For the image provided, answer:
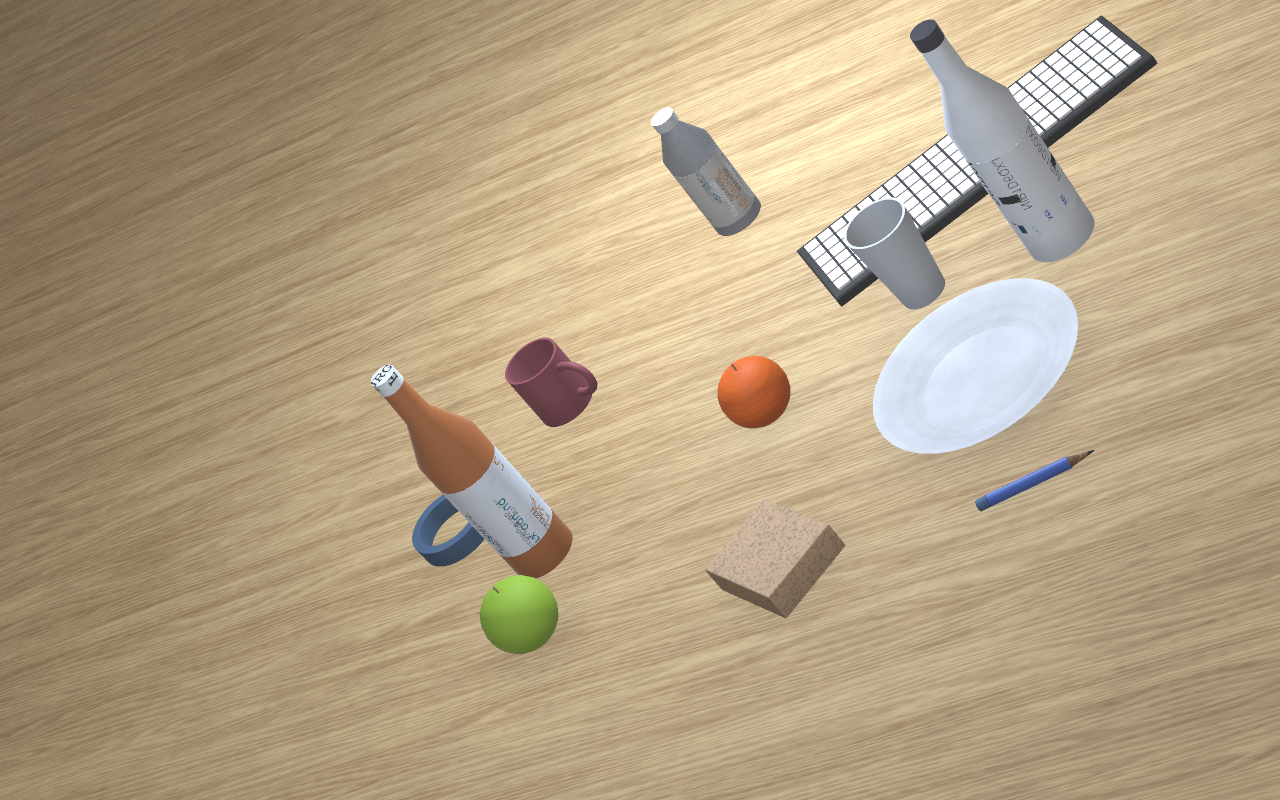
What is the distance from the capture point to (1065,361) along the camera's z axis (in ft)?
8.72

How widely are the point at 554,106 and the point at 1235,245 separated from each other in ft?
4.07

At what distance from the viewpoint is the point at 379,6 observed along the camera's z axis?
420.2cm

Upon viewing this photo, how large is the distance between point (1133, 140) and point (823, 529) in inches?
22.36

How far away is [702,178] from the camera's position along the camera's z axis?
314.0 cm

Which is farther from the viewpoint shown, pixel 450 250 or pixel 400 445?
pixel 450 250

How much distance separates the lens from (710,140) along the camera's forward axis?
123.58 inches

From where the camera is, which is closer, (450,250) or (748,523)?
(748,523)

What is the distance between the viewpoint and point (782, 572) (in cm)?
266.6

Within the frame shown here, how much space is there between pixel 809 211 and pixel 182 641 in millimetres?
922

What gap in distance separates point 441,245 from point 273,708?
2.515 ft

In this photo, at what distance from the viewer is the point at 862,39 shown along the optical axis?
3.33 meters

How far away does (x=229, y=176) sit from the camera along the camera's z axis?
4095 mm

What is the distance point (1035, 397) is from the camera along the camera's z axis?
2.66m

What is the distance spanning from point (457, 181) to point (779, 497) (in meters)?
1.03

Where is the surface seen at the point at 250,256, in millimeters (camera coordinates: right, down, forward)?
(-559, -206, 3873)

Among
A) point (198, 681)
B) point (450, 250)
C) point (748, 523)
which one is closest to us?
point (748, 523)

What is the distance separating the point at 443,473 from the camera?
2.85 m

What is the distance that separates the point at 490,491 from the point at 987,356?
0.55 metres

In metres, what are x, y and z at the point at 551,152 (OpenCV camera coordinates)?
(-0.117, -0.328, 3.578)

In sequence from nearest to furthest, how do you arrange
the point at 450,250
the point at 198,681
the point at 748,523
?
the point at 748,523
the point at 198,681
the point at 450,250

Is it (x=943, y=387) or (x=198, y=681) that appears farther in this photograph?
(x=198, y=681)

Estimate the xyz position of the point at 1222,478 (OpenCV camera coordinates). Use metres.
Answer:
(0.531, 0.072, 2.459)
